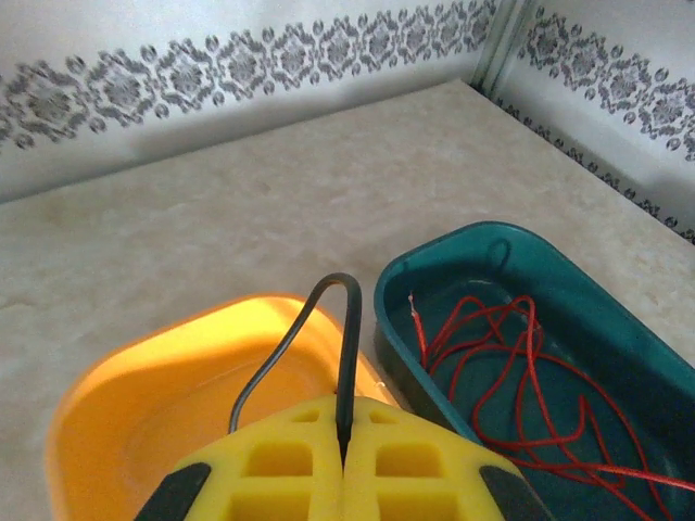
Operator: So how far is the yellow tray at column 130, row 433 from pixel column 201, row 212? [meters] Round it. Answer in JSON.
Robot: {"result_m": 0.20}
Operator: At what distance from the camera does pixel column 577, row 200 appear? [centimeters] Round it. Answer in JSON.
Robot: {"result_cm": 48}
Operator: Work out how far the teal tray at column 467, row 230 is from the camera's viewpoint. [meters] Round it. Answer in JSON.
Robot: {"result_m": 0.33}
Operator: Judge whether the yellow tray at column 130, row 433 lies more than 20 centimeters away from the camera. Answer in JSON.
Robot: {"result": true}
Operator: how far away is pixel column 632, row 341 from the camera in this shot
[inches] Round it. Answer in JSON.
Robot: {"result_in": 12}
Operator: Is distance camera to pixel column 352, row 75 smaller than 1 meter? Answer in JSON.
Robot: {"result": true}
